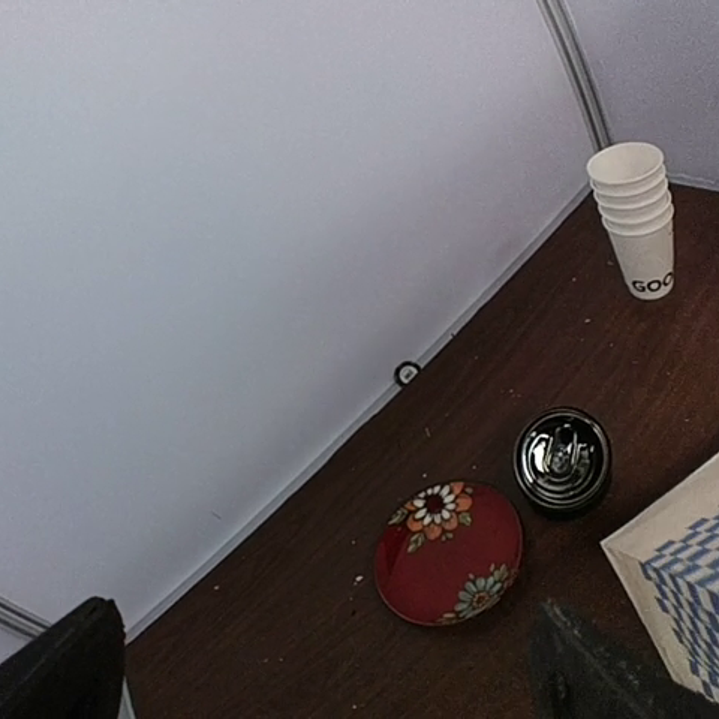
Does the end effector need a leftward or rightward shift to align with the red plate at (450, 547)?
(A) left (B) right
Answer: B
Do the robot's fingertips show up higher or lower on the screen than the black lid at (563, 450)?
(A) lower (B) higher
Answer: A
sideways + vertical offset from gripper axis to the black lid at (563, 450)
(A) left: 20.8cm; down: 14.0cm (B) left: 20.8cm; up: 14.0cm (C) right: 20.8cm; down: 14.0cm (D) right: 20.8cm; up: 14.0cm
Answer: C
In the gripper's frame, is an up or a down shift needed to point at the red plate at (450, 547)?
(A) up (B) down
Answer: B
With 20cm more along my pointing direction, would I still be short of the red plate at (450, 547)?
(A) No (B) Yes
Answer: B
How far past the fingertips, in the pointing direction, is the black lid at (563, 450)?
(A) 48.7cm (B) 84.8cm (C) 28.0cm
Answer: C
